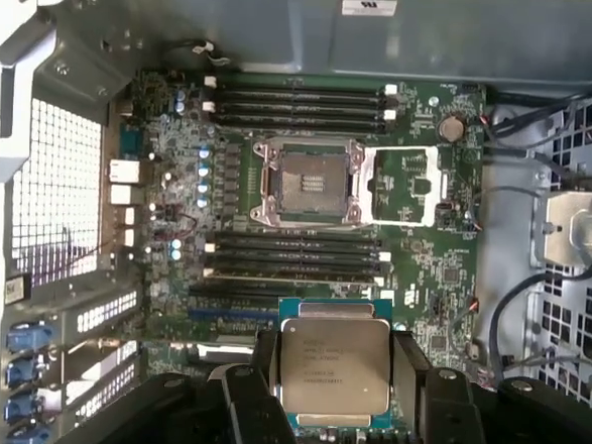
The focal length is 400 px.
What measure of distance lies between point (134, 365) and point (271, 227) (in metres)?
0.165

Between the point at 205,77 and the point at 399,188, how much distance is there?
190mm

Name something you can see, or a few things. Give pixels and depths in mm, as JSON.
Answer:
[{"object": "cpu", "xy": [337, 372], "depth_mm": 156}]

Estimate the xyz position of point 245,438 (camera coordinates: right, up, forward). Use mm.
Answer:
(-10, -44, 81)

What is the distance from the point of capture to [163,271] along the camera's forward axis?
0.346 metres

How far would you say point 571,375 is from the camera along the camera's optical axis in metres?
0.300

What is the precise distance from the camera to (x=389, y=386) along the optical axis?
154 mm

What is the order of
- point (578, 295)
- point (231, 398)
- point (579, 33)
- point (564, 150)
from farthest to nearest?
point (564, 150) > point (578, 295) > point (579, 33) > point (231, 398)

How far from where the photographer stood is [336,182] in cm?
33.6

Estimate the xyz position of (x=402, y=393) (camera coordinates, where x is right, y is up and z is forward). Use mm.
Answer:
(37, -59, 135)

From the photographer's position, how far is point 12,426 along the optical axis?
228 millimetres

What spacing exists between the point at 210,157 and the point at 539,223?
255 millimetres

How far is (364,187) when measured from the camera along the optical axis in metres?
0.329

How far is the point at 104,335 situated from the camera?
0.284 metres

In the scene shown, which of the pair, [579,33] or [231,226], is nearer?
[579,33]

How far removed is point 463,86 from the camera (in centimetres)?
33.0

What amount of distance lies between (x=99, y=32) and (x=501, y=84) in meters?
0.308

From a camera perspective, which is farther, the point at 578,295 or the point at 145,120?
the point at 145,120
